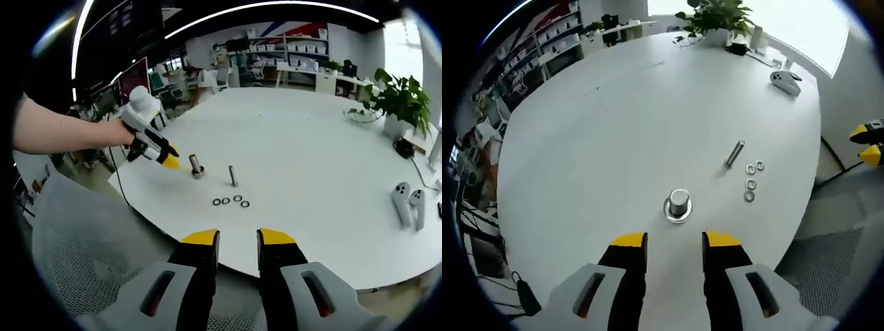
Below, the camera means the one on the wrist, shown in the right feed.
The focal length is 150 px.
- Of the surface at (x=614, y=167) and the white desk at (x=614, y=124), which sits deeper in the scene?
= white desk at (x=614, y=124)
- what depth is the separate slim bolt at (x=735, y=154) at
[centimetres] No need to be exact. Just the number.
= 20
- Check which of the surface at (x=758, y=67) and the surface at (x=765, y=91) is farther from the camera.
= surface at (x=758, y=67)
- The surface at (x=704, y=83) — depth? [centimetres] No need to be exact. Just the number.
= 35
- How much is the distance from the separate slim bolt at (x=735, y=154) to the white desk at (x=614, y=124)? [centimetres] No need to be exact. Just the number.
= 23
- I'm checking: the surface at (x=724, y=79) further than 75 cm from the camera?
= No
